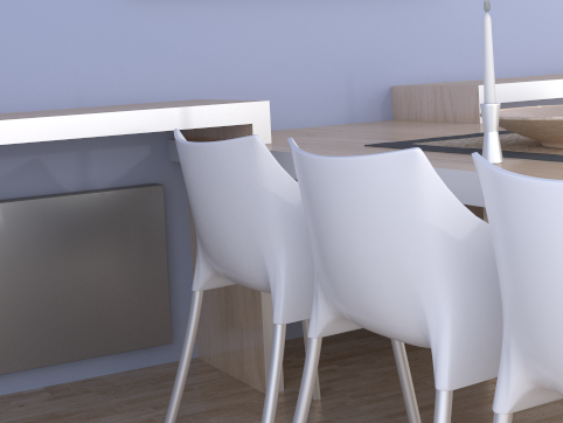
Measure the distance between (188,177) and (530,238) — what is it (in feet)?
3.80

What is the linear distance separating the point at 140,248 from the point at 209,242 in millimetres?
716

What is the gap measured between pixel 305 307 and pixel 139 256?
37.6 inches

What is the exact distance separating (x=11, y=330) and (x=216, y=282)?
0.70 metres

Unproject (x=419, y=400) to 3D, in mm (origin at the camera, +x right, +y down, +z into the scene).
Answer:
(378, 515, 2939)

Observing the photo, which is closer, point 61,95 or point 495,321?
point 495,321

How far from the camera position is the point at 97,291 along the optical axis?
124 inches

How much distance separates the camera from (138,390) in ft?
10.2

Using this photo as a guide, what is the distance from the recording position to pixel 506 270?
164 cm

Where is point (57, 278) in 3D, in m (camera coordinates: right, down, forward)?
(-0.67, 0.20, 3.07)

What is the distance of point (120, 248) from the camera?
3.17 meters

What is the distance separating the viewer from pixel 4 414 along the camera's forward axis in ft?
9.63

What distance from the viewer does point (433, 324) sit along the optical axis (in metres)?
1.88

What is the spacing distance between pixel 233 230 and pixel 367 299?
20.6 inches

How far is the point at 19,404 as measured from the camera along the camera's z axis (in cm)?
301

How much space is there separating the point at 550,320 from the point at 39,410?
182 centimetres

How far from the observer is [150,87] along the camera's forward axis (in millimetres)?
3241

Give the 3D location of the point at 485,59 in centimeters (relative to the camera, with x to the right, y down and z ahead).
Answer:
(42, -32, 215)

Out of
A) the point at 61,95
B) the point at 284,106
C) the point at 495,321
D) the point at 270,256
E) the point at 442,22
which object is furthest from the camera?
the point at 442,22

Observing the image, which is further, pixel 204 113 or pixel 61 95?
pixel 61 95

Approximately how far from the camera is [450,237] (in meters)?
1.84

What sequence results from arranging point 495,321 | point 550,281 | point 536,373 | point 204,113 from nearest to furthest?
point 550,281 < point 536,373 < point 495,321 < point 204,113

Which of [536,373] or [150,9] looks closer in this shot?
[536,373]
